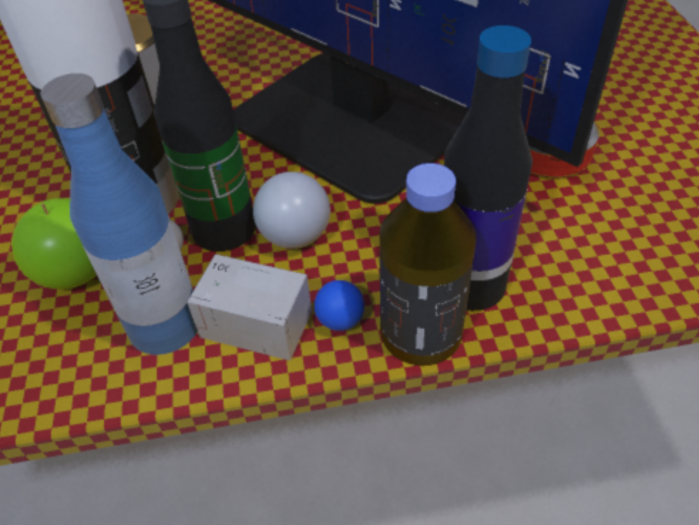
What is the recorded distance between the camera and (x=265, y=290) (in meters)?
0.511

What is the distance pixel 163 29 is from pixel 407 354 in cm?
29.2

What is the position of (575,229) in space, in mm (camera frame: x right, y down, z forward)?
(203, -30, 603)

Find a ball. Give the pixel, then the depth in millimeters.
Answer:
(291, 209), 553 millimeters

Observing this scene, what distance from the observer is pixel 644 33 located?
2.642 ft

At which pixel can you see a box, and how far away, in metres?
(251,306), 0.502 metres

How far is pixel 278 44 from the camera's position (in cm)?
82.2

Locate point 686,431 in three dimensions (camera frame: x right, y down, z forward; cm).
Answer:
(60.1, 30.0, 122.2)

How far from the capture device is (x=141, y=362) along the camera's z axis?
0.532 metres

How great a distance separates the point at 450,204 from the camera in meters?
0.427

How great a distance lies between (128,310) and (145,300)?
19mm

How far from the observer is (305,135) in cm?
68.9

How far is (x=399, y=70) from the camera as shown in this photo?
60.9 centimetres

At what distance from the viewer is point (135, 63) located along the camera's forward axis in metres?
0.533

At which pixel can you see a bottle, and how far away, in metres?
(198, 127), 0.498 metres

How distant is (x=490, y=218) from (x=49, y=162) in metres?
0.473
